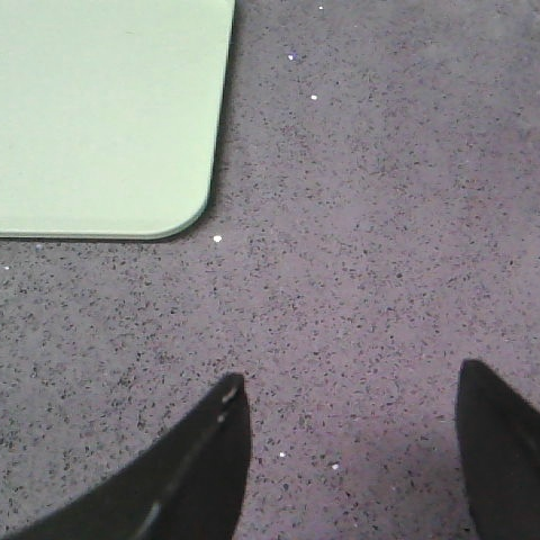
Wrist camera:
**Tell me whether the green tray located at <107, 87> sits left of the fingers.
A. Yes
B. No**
A.

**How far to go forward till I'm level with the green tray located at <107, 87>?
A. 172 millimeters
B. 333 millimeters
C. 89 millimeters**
B.

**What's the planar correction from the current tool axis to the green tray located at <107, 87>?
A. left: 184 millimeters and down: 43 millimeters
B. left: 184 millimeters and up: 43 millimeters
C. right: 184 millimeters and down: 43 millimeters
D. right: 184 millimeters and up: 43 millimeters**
B.

